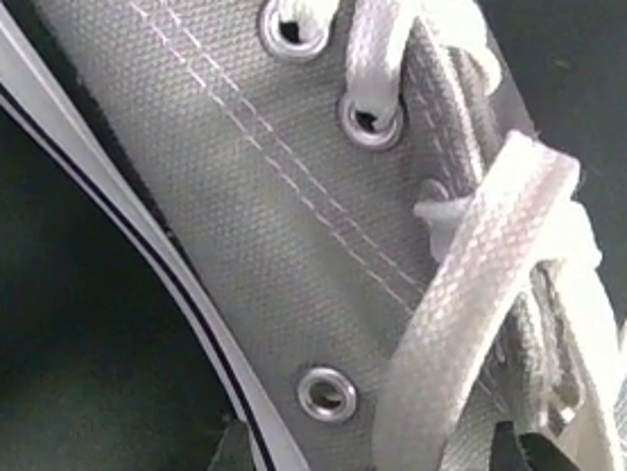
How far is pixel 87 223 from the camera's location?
0.15 meters

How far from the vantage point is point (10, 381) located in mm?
141

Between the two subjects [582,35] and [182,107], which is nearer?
[182,107]

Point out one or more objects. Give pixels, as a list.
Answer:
- lace strand (453, 370)

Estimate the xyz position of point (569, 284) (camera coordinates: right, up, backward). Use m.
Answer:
(0.030, -0.006, -0.104)

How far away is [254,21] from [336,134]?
1.9cm

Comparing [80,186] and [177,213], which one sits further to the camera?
[80,186]

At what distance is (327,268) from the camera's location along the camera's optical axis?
120 millimetres

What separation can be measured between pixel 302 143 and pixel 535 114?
4.23 inches

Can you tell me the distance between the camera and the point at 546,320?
10.6cm

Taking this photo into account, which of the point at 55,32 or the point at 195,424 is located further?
the point at 195,424

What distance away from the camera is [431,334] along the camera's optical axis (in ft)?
0.31

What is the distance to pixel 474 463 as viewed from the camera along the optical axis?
11.3 centimetres

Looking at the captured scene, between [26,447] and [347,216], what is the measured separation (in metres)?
0.06

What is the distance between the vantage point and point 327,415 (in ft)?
0.41

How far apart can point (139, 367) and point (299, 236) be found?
48 millimetres

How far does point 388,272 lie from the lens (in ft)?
0.40

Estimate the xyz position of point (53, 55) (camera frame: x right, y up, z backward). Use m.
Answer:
(-0.035, 0.024, -0.120)
